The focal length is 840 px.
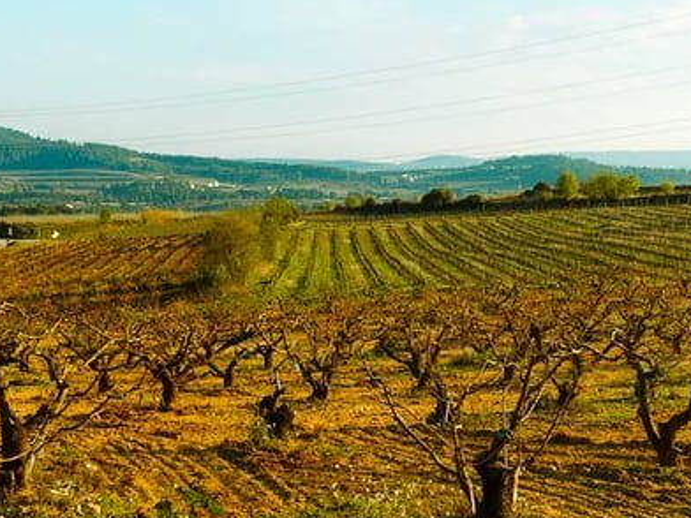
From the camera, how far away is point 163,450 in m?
14.9

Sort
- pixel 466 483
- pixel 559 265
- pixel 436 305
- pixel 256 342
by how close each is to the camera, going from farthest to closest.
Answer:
pixel 559 265 > pixel 436 305 > pixel 256 342 > pixel 466 483

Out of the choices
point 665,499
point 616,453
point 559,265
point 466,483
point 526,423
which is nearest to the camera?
point 466,483

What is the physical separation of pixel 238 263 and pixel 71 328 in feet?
86.9

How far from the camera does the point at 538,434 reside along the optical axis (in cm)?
1621

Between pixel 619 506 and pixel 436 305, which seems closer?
pixel 619 506

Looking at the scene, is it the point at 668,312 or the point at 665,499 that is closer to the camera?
the point at 665,499

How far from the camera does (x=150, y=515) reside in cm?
1018

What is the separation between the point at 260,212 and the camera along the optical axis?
68.2 metres

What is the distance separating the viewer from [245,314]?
37154 millimetres

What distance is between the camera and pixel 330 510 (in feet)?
36.8

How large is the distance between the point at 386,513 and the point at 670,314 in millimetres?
16041

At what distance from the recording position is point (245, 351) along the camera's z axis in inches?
964

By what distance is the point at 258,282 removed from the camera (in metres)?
54.8

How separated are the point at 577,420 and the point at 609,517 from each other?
701 centimetres

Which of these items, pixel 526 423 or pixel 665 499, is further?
pixel 526 423

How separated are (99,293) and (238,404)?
3317cm

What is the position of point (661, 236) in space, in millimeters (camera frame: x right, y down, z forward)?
(22952, -1636, 63074)

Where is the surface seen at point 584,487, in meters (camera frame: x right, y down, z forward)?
(3.43, 3.29, 12.54)

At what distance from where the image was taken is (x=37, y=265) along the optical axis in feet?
223

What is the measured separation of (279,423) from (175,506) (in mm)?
4468

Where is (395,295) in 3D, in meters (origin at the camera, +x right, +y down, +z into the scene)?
(2.64, 1.93, 45.36)

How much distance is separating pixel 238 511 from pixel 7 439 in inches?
132
